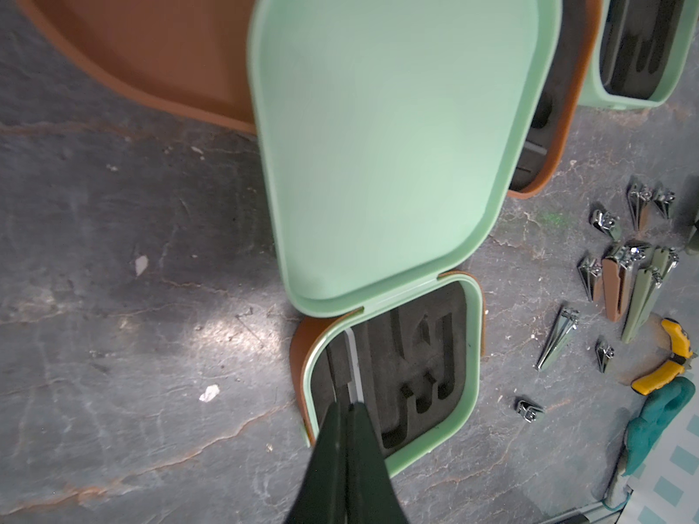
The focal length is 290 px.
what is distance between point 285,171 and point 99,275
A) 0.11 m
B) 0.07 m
B
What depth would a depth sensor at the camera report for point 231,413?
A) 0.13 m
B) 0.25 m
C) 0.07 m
A
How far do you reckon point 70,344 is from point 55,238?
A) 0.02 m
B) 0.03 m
B
